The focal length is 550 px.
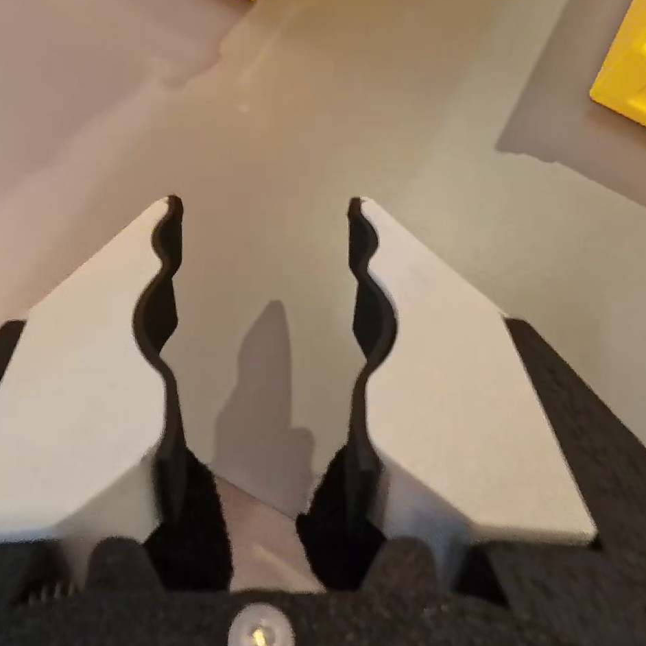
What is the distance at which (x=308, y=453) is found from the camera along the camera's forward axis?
19.9cm

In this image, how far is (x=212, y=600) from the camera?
0.055 metres

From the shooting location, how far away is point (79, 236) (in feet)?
0.647

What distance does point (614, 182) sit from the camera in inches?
9.09

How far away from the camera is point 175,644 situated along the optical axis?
0.170ft

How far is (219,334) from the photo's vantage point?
0.200m

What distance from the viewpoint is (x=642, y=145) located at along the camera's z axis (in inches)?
9.25

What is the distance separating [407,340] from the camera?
0.091 meters

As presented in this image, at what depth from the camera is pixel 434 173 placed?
0.725 ft
